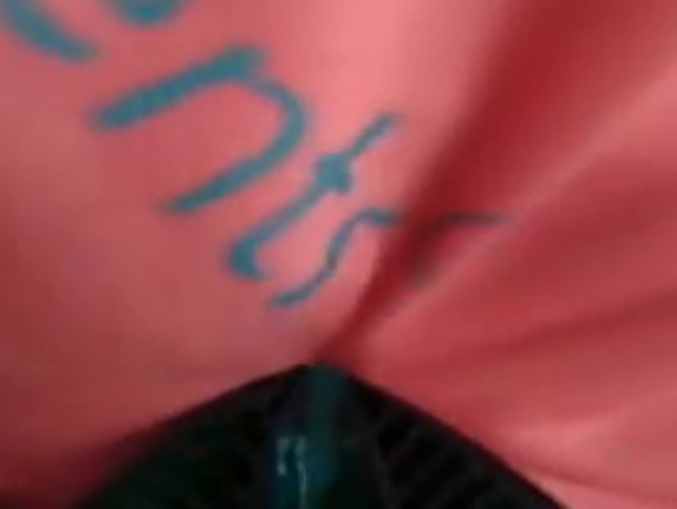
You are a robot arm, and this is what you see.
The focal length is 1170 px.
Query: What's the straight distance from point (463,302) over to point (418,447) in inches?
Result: 0.6 in
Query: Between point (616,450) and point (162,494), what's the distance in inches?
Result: 2.1 in
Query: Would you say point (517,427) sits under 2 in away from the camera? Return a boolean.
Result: false
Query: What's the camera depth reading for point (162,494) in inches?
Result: 4.2 in
